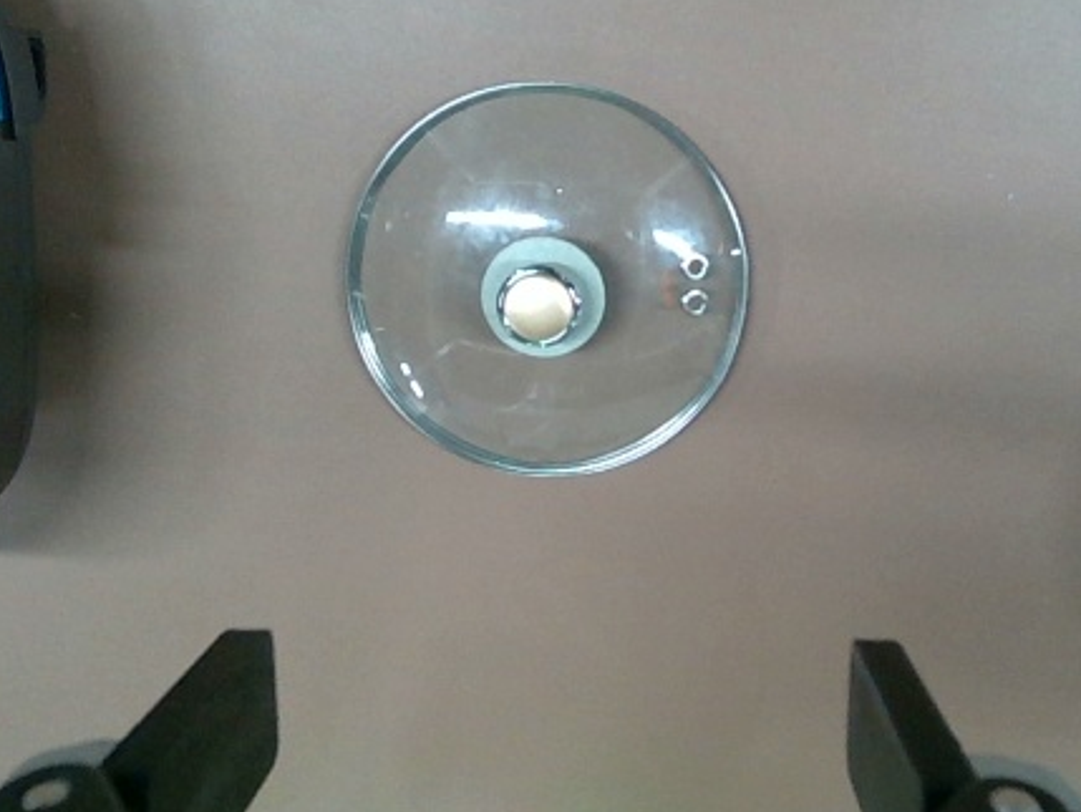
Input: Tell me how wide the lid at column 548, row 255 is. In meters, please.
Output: 0.239 m
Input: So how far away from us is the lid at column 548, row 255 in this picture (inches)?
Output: 21.5 in
